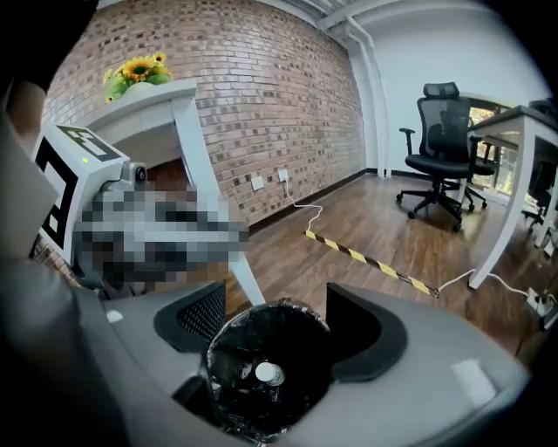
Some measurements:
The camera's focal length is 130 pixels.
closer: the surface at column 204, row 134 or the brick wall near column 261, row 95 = the surface at column 204, row 134
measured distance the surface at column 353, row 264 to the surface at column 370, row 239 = 23.4 centimeters
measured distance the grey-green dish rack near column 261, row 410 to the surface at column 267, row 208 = can't see any grey-green dish rack
